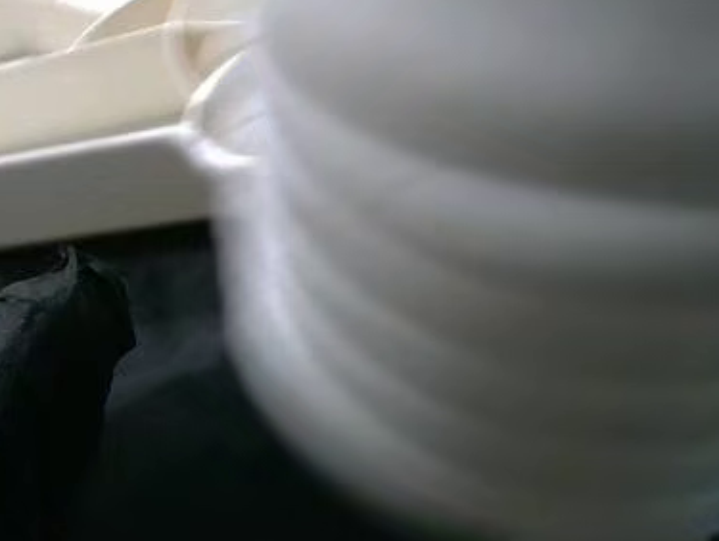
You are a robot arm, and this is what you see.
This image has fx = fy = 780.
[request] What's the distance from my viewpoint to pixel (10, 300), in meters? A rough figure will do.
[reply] 0.08
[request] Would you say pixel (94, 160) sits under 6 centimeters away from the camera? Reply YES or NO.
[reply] NO
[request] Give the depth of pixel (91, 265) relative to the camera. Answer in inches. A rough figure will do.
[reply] 4
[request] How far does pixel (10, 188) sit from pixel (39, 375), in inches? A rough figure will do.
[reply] 3
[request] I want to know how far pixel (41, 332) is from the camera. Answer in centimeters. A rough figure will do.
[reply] 8
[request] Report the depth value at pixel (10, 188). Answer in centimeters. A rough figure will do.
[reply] 13
